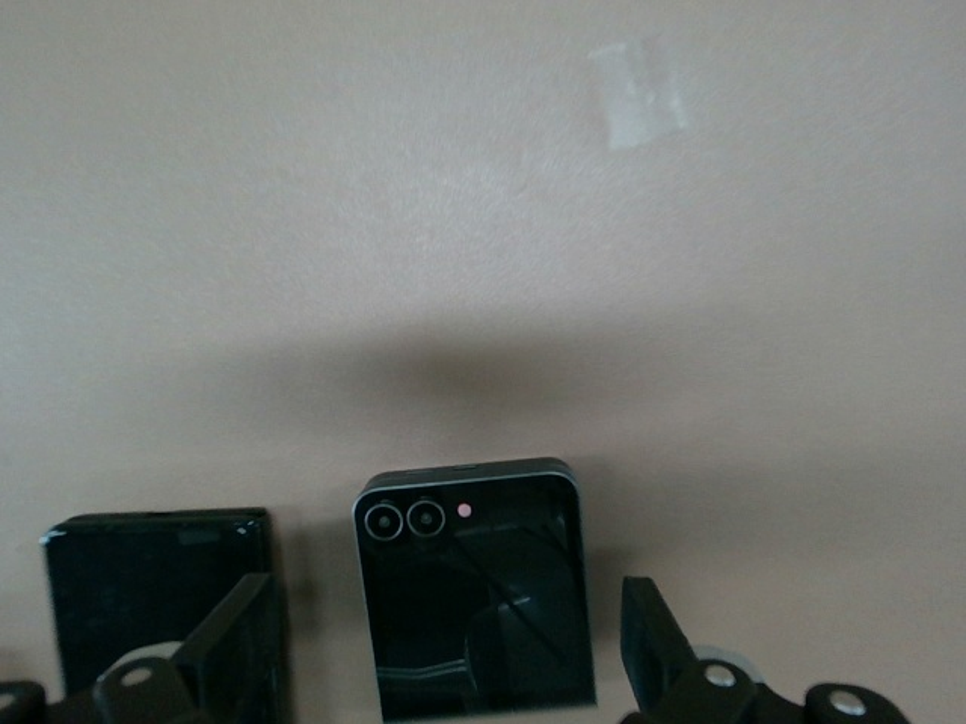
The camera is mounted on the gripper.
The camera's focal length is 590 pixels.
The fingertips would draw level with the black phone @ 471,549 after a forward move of 1.7 cm.
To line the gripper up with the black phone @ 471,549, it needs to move 0.5 cm right.
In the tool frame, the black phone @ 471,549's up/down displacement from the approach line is 0.5 cm up.
